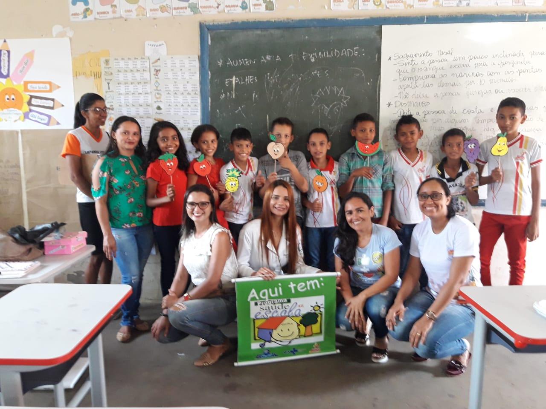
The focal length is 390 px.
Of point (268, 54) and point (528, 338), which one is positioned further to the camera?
point (268, 54)

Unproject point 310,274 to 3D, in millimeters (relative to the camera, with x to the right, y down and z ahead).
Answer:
(222, 413, 2297)

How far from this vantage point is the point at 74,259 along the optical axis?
86.0 inches

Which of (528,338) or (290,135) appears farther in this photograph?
(290,135)

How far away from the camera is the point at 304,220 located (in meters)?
2.94

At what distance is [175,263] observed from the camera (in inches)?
120

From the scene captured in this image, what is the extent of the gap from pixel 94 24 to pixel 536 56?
3418 mm

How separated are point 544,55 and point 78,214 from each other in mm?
3922

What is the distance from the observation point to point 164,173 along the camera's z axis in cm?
267

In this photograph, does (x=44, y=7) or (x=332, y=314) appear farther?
(x=44, y=7)

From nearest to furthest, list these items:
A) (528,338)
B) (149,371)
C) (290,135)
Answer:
(528,338), (149,371), (290,135)

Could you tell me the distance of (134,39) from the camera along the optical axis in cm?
307

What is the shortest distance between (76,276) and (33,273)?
1.61 metres

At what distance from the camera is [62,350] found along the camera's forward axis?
123 centimetres

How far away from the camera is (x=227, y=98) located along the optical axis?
3.07m

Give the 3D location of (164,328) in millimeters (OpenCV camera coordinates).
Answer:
(-654, 752, 2361)

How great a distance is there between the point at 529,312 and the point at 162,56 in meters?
2.90

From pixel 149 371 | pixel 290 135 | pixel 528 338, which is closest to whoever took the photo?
pixel 528 338

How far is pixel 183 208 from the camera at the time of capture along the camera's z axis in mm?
2484

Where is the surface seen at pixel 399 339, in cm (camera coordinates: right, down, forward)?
(74, 79, 229)

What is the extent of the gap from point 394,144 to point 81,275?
289 centimetres

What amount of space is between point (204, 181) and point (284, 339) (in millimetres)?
1198

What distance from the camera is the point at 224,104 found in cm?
308
